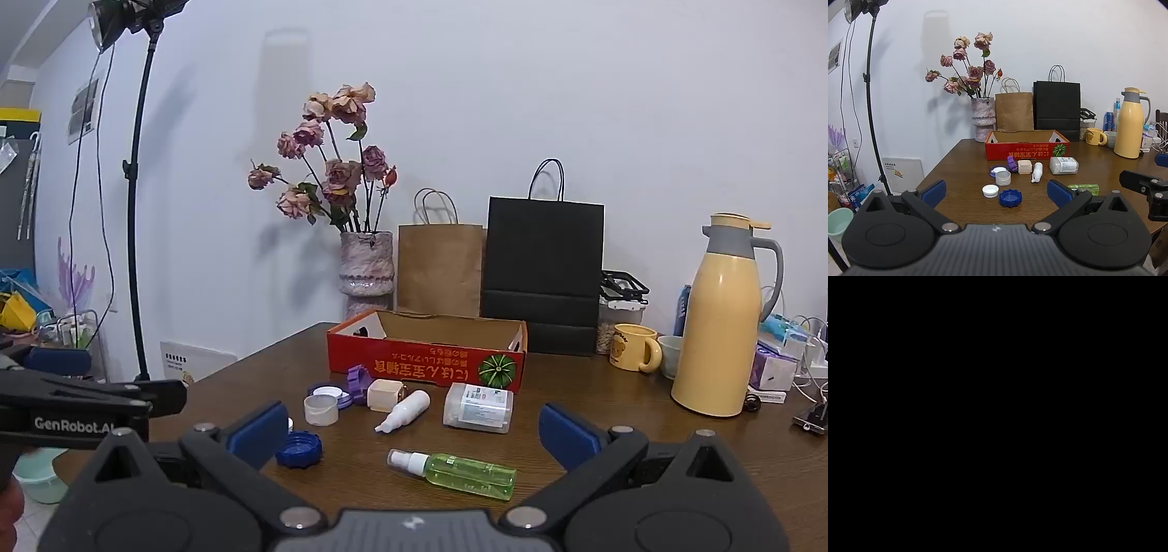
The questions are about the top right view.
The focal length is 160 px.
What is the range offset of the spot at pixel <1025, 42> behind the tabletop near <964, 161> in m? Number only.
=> 0.183
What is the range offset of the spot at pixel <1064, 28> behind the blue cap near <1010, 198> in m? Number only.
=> 0.386
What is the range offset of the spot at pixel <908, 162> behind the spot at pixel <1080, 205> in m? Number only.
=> 1.001
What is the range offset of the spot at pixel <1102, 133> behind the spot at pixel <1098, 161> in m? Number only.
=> 0.157
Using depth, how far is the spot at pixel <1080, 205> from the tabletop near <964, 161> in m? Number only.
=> 0.575
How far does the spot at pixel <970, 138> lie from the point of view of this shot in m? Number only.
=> 0.994
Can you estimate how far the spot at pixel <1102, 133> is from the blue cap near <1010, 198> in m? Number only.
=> 0.649
